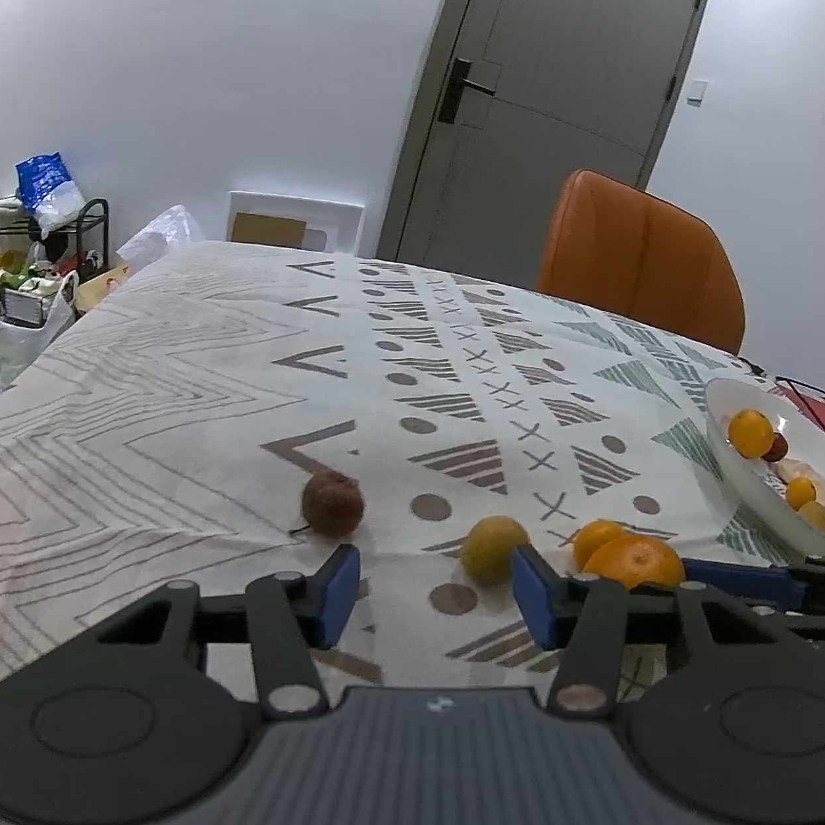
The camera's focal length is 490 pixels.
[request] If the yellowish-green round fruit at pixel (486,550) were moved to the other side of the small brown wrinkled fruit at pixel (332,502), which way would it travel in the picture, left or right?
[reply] Left.
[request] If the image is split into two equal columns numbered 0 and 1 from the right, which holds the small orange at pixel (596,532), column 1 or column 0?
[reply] Column 0.
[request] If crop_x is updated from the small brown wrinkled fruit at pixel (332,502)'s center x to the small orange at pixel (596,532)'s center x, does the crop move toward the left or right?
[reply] Right.
